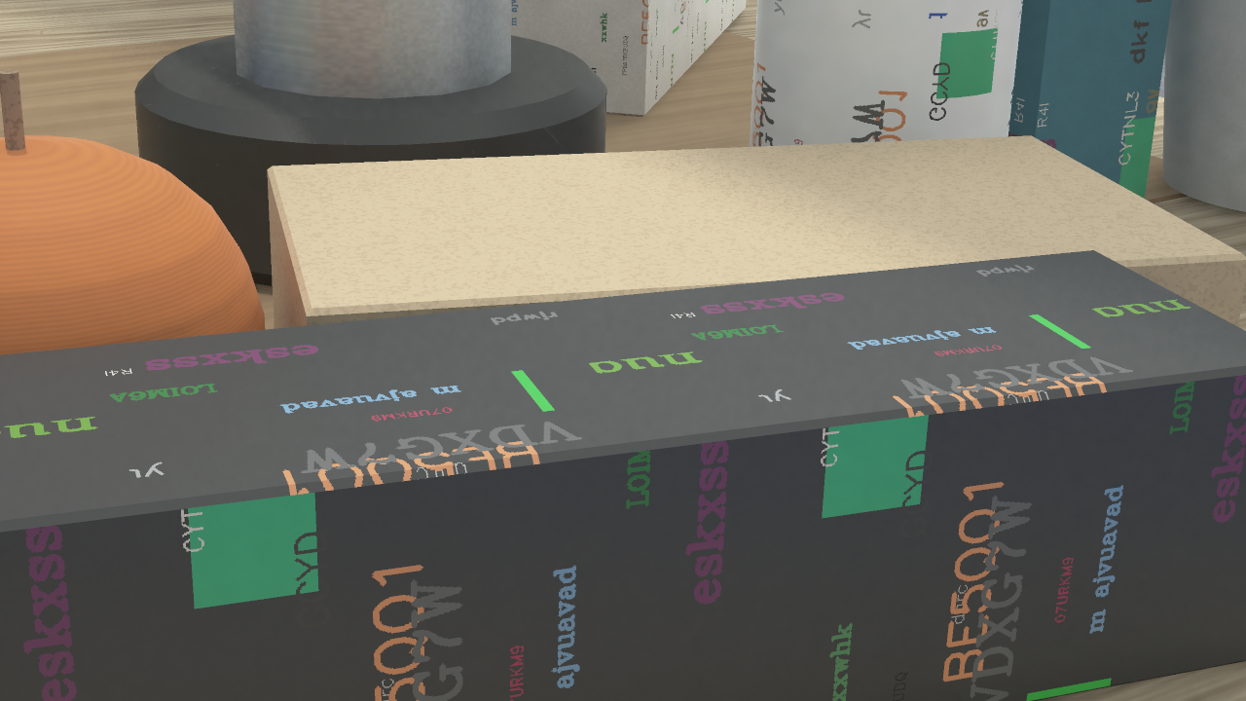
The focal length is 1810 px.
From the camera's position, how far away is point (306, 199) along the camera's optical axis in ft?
0.92

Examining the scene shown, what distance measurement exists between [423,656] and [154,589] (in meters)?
0.03

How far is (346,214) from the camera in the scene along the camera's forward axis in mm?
273

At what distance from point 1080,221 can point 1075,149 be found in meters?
0.13

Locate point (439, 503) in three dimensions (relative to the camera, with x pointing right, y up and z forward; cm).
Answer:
(-1.9, -1.6, 18.6)

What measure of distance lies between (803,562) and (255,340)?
0.07 metres

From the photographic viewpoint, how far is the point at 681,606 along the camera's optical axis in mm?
201

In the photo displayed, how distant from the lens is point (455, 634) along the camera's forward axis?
0.630ft

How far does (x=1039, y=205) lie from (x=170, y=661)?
16.4 cm

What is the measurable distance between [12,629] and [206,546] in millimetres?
20

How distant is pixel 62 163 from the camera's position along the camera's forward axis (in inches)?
9.25

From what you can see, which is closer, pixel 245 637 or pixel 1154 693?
pixel 245 637

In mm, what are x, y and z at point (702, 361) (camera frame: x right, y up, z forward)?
(9, -1, 214)

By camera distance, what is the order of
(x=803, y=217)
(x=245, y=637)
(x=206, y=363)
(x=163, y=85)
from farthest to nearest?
(x=163, y=85)
(x=803, y=217)
(x=206, y=363)
(x=245, y=637)

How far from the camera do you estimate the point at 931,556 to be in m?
0.21

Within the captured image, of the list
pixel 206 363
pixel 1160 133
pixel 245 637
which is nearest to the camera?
pixel 245 637

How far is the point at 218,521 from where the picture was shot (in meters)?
0.18

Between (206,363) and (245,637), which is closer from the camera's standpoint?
(245,637)

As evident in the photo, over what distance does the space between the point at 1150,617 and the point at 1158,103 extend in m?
0.34

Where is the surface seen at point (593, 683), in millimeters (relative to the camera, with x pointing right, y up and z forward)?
(-3, -37, 201)

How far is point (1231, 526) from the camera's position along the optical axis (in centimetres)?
22.6

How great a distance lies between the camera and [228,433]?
191mm

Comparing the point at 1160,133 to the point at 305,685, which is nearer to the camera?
the point at 305,685
